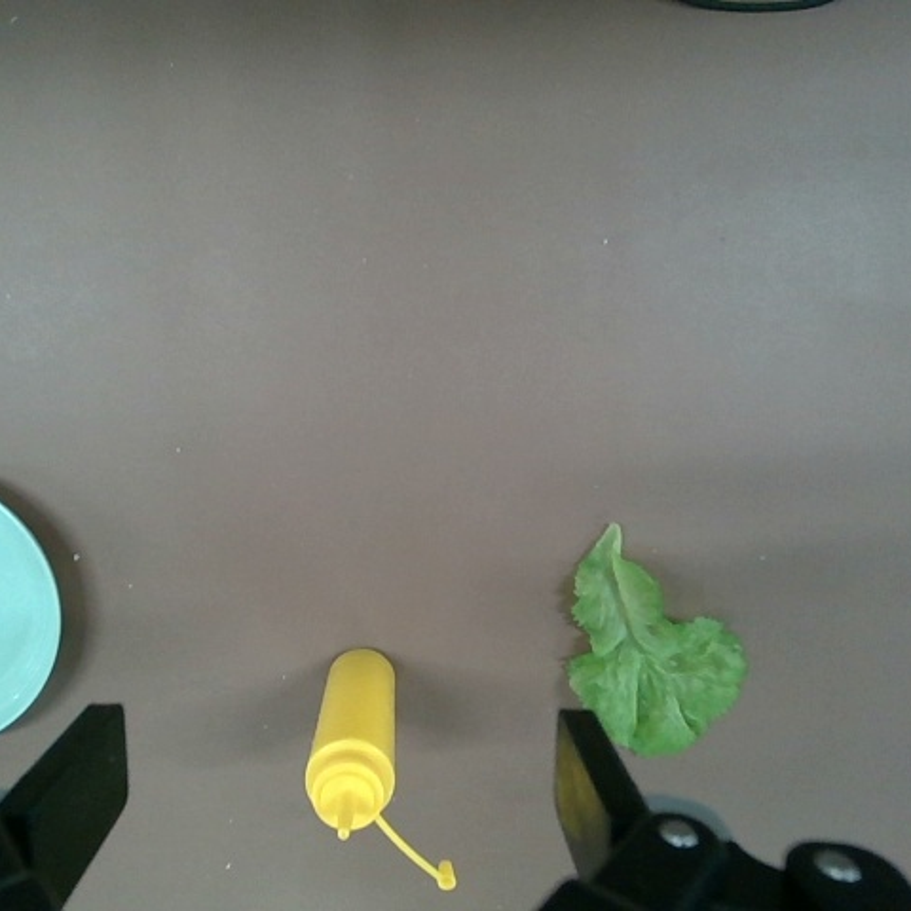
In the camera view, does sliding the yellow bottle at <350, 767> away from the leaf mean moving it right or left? left
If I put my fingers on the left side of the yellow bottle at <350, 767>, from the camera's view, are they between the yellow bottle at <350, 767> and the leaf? no
